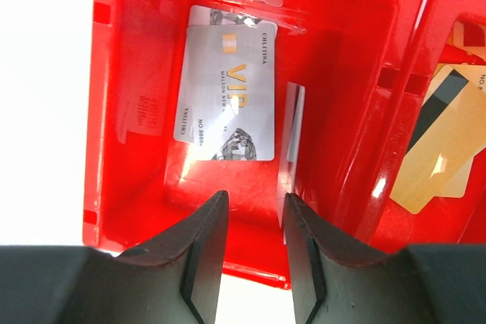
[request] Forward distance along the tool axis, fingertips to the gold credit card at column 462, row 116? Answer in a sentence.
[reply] The gold credit card at column 462, row 116 lies ahead of the gripper tips, along the gripper axis, by 2.3 inches.
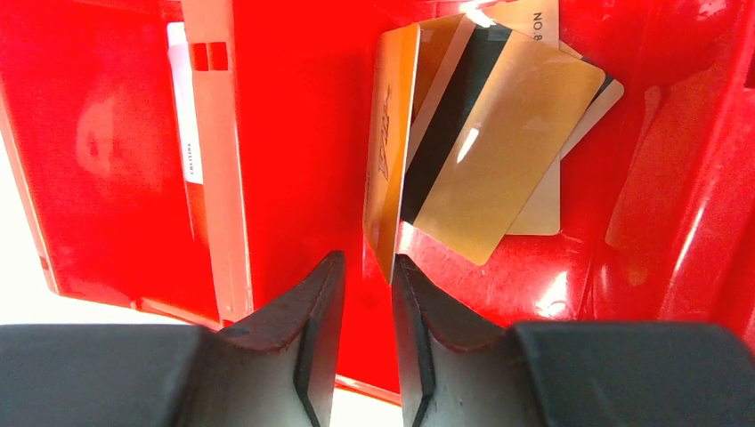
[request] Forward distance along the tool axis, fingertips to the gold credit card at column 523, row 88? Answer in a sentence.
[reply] The gold credit card at column 523, row 88 lies ahead of the gripper tips, along the gripper axis, by 1.7 inches.
